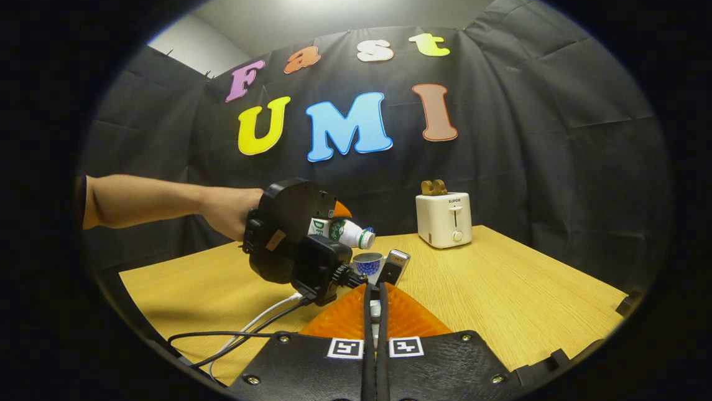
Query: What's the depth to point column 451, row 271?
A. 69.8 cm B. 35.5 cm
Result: B.
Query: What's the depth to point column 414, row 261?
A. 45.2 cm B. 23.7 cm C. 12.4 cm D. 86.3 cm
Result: A.
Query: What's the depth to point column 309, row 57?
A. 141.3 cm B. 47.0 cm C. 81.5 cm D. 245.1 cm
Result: C.
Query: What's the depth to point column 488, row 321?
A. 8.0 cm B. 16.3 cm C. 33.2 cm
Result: B.
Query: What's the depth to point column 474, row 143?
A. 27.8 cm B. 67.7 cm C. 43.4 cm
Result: B.
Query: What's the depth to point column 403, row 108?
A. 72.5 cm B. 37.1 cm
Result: A.
